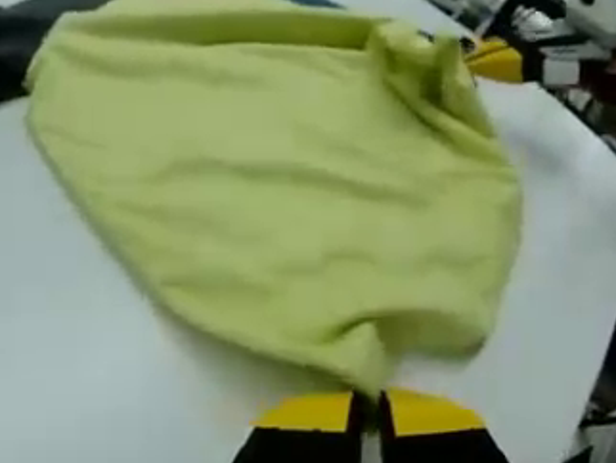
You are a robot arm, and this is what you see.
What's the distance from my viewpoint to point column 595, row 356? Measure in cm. 18.0 centimeters
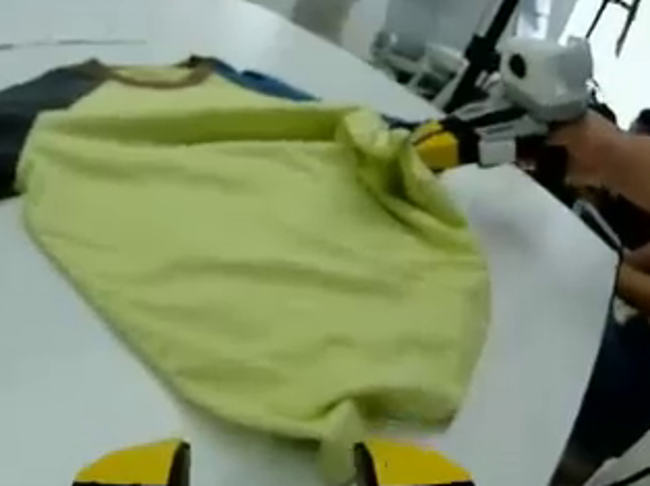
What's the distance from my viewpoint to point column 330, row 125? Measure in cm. 38.2 centimeters
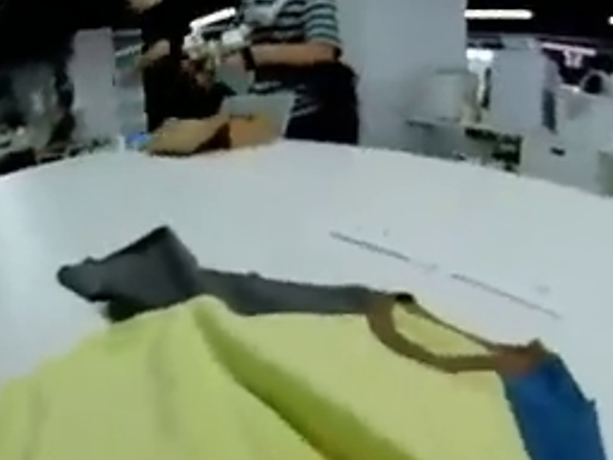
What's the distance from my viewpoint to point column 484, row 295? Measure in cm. 41.1 centimeters
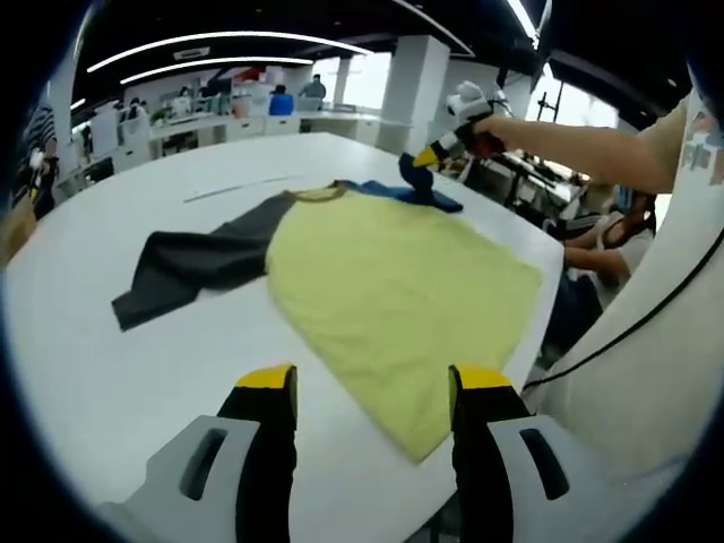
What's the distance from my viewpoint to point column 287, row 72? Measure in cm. 400.1 centimeters
